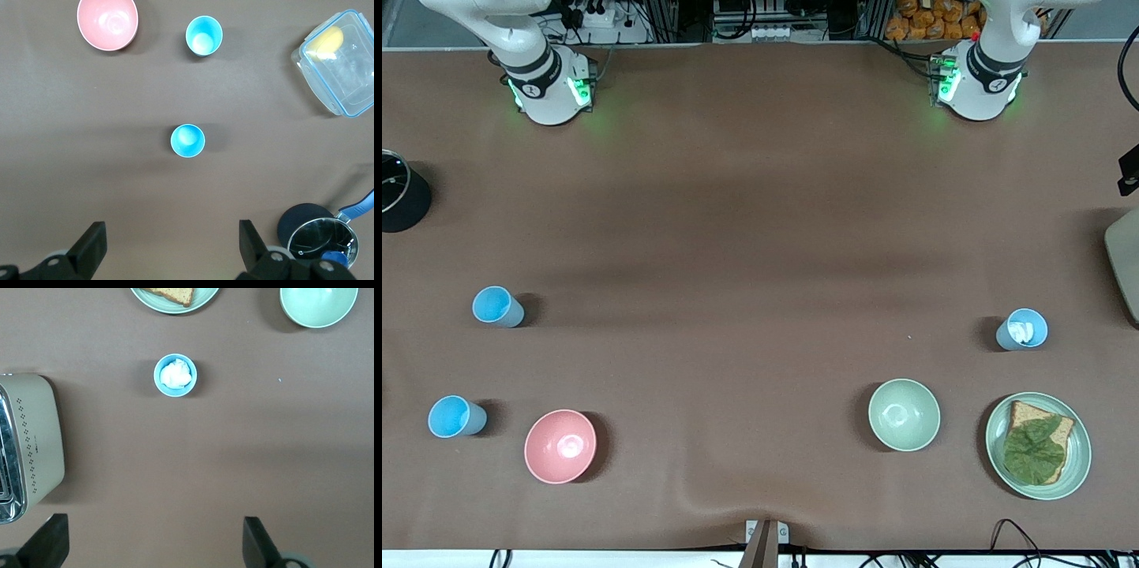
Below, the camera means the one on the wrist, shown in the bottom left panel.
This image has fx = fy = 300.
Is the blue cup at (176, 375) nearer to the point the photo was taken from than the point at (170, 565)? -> Yes
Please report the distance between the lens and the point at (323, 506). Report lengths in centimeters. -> 65.8 cm
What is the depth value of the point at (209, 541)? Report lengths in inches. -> 26.7 in
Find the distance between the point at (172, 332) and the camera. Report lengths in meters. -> 0.596 m
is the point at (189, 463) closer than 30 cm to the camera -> No
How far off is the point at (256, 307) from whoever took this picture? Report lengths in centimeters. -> 58.3 cm
